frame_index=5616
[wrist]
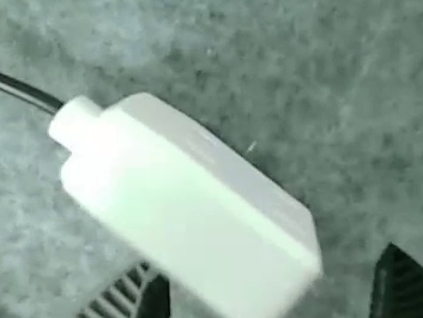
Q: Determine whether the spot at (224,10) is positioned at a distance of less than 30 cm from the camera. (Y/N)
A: Y
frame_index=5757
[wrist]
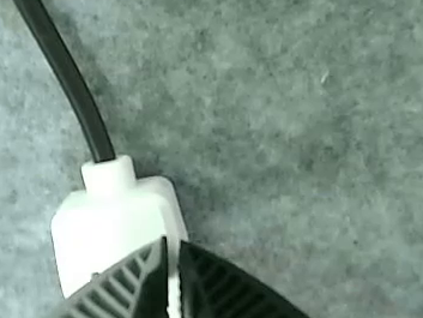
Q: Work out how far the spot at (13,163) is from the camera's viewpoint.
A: I'd estimate 13.8 cm.
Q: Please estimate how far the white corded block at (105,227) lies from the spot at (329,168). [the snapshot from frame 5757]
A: The distance is about 6.1 cm.
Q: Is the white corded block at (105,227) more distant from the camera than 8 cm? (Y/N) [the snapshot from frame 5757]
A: Y
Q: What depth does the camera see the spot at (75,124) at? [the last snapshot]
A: 13.7 cm from the camera.
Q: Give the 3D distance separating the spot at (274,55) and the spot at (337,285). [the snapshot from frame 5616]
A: Roughly 6.5 cm.
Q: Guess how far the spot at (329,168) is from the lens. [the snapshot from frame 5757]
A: Around 14.5 cm.
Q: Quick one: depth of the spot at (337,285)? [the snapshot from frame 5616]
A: The camera is 14.9 cm from the spot at (337,285).
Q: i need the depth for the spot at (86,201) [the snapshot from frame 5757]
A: Roughly 13.1 cm from the viewpoint.
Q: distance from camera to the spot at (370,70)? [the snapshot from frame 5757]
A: The camera is 14.0 cm from the spot at (370,70).
